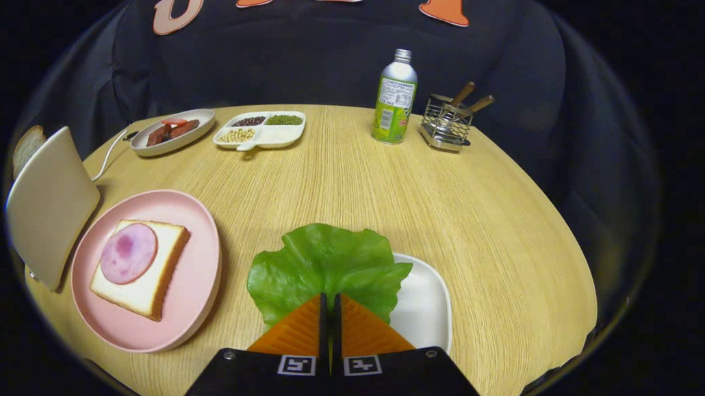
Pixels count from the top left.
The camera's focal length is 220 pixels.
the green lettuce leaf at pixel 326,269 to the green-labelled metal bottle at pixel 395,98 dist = 32.1 centimeters
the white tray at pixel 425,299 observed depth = 16.4 centimeters
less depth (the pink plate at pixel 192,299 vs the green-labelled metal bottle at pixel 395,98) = The pink plate
